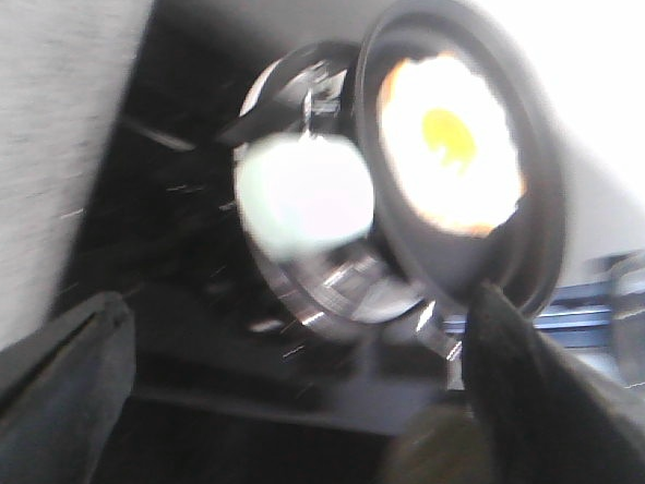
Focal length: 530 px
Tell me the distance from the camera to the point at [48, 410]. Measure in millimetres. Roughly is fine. 77 mm
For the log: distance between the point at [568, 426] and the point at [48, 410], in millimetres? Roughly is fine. 74 mm
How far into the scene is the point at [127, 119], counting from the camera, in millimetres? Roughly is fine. 238 mm
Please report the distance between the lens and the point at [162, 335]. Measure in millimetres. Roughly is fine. 232 mm
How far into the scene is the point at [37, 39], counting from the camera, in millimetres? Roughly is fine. 221 mm
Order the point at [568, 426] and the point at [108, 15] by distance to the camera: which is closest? the point at [568, 426]
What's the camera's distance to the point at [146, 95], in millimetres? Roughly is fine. 247 mm
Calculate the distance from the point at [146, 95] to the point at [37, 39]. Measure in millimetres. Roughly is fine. 48 mm
